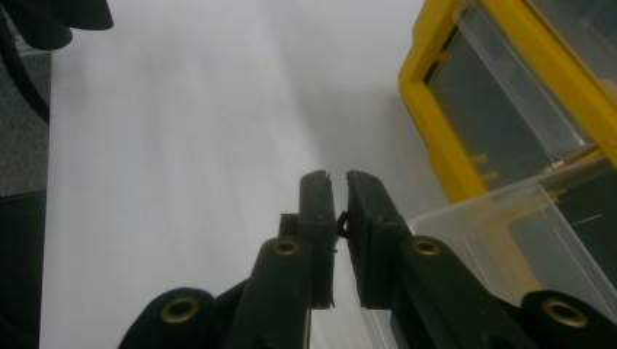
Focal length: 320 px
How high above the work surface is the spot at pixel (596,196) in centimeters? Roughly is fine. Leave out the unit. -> 3
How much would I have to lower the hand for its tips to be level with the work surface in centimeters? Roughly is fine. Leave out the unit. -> 12
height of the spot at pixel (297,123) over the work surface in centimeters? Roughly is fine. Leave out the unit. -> 0
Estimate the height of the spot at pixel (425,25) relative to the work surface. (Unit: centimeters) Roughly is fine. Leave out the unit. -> 7
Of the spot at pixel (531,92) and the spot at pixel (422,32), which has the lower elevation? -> spot at pixel (422,32)
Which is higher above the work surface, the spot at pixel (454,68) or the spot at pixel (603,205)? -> spot at pixel (454,68)
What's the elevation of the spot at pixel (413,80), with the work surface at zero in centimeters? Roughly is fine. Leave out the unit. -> 3
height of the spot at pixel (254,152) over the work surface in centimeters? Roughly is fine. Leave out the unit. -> 0
